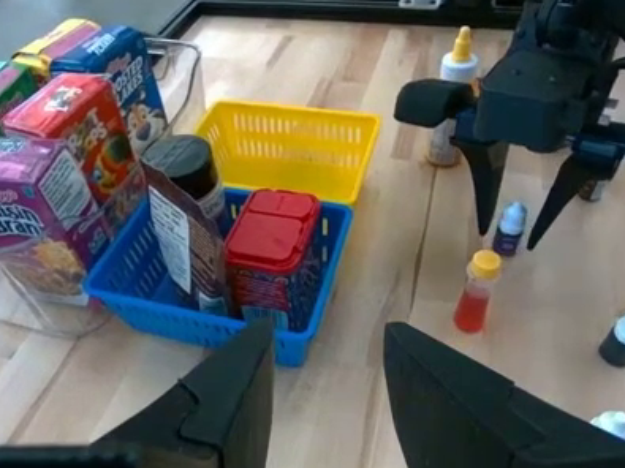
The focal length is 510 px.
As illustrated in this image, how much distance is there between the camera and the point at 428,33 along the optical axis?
0.651 meters

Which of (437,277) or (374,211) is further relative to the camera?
(374,211)

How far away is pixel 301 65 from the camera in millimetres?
617

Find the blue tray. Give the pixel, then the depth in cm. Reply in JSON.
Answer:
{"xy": [146, 313], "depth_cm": 32.2}

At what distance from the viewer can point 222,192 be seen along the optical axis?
33.4 cm

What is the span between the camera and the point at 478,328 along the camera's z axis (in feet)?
1.137

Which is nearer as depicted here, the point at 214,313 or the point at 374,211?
the point at 214,313

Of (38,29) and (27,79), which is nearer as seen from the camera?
(27,79)

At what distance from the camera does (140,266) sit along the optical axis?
36.0 centimetres

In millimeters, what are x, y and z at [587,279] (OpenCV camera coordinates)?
(196, 33, 375)

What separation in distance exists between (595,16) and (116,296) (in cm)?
31.9

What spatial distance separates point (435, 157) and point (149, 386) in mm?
307

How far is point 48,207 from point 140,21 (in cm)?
288.3

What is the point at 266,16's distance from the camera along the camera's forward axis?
714mm

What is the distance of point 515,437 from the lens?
6.1 cm

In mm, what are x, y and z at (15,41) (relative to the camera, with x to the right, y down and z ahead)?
(-1629, -1052, 2728)

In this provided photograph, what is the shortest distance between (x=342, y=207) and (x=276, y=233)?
0.069m

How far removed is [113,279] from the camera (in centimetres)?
33.3
